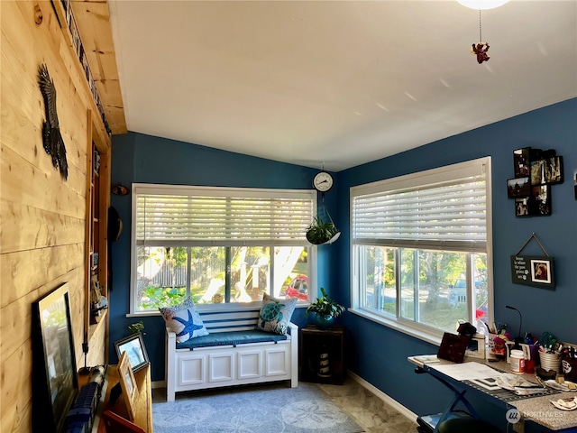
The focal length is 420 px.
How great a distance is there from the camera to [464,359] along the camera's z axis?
2648 mm

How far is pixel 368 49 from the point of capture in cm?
201

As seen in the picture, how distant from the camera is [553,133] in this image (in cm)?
246

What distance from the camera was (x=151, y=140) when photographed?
446 centimetres

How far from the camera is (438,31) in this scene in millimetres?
1781

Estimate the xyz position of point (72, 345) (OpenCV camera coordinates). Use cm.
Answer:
(-93, 55, 182)

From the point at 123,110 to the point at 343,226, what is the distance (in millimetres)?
2655

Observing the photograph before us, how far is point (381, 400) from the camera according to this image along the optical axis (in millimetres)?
4016

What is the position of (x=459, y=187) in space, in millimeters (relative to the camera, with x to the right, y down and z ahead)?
(1290, -221, 3184)

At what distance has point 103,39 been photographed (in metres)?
2.22

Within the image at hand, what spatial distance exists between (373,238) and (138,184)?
98.4 inches

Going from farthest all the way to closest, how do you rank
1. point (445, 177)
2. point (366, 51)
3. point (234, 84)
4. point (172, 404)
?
point (172, 404), point (445, 177), point (234, 84), point (366, 51)

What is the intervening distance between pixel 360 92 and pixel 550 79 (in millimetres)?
999

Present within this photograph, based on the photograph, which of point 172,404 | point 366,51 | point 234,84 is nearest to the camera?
point 366,51

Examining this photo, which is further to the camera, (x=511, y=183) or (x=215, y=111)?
(x=215, y=111)

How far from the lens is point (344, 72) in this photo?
231 centimetres

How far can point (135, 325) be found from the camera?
420 cm

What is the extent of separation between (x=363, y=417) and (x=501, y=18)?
3240 millimetres

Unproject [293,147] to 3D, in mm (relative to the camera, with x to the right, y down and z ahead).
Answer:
(49, -683, 4176)

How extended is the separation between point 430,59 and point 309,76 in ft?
2.21

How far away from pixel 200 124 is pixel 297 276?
213 centimetres

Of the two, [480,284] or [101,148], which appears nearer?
[480,284]

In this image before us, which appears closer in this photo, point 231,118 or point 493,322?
point 493,322
